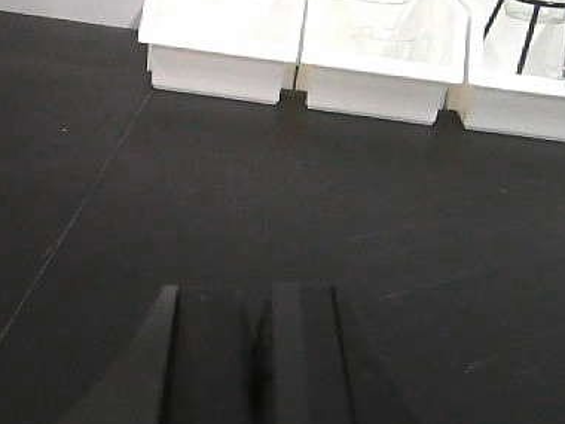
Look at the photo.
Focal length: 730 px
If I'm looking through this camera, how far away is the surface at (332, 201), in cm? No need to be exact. 57cm
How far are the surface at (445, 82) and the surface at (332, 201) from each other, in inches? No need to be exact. 8in
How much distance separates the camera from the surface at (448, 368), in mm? 417mm
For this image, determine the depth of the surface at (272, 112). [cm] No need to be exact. 72cm
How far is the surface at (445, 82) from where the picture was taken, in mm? 696mm
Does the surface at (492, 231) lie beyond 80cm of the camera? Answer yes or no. no
